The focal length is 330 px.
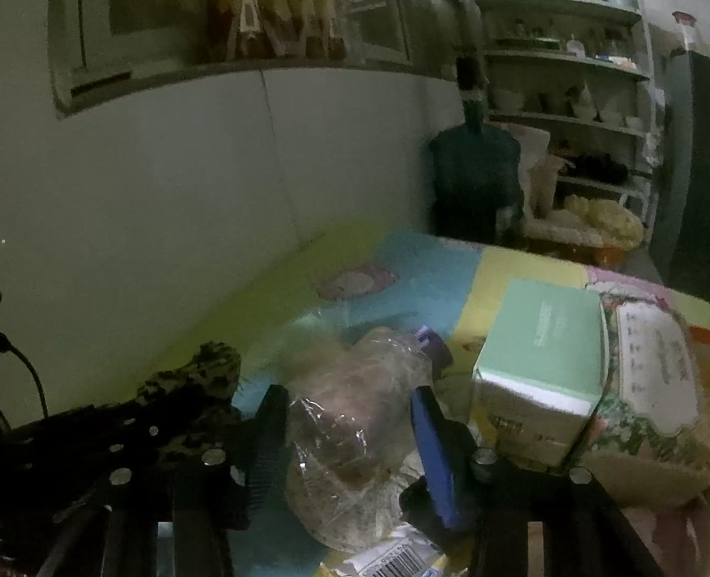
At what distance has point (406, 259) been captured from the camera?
0.379m

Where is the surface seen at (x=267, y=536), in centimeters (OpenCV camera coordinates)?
(-4.9, 13.7, 13.8)

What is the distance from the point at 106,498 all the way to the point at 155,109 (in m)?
0.326

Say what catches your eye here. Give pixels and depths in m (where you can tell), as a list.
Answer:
- barcode packet [397,576]: 0.092 m
- floral pillow [650,370]
- water jug [476,179]
- mint-green box [545,349]: 0.141 m

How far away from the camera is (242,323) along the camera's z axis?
32.0 centimetres

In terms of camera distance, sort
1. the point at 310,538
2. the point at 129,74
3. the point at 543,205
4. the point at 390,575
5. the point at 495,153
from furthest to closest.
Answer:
1. the point at 543,205
2. the point at 495,153
3. the point at 129,74
4. the point at 310,538
5. the point at 390,575

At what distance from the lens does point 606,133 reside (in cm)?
133.5

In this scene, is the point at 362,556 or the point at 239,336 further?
the point at 239,336

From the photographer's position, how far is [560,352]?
137mm

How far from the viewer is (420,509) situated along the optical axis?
11.2 centimetres

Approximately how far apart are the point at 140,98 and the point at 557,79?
2057mm

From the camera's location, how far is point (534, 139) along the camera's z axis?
97.5cm

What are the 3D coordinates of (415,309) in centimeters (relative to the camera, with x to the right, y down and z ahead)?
(5.5, 1.9, 29.6)

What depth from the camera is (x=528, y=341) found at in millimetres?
149

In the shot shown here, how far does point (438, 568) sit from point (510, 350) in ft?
0.356

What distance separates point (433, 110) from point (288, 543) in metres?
1.044

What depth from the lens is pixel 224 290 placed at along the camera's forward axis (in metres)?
0.362

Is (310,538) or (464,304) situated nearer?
(310,538)
